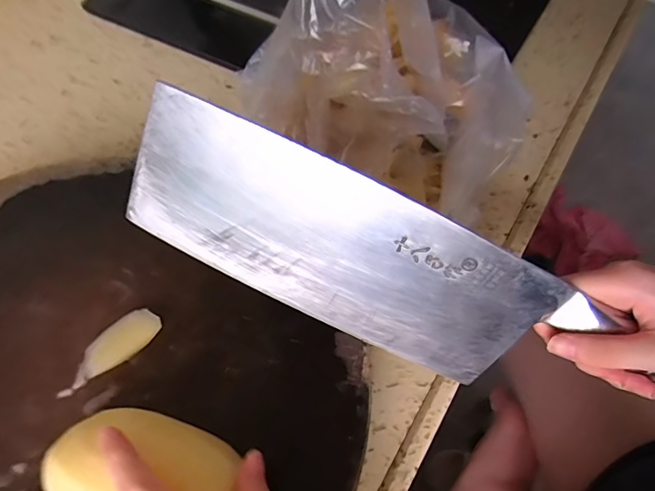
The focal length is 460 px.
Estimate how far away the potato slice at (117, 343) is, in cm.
26.8
